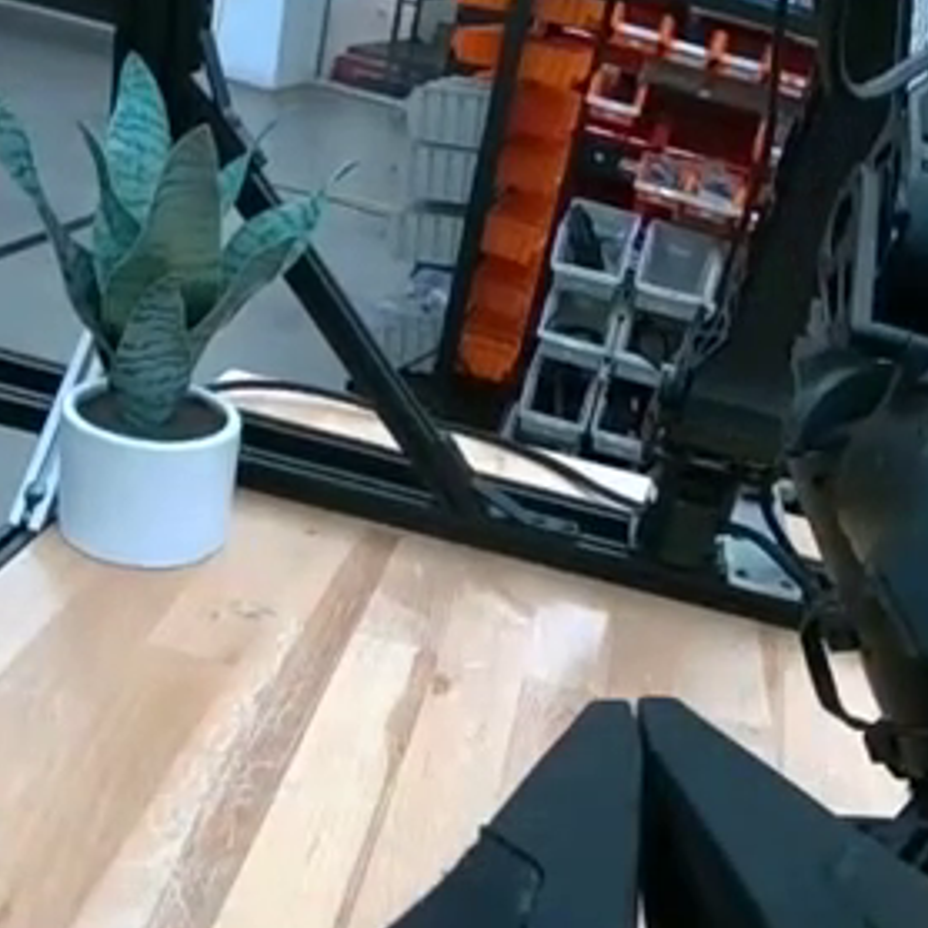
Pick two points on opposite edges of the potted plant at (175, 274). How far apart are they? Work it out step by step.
Actual span ≈ 26.8 cm
Endpoints: (137, 56), (223, 543)
Apparent span = sqrt((223 - 137)^2 + (543 - 56)^2) = 495 px
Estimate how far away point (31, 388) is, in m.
0.712
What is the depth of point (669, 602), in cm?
69.8
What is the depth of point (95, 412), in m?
0.590
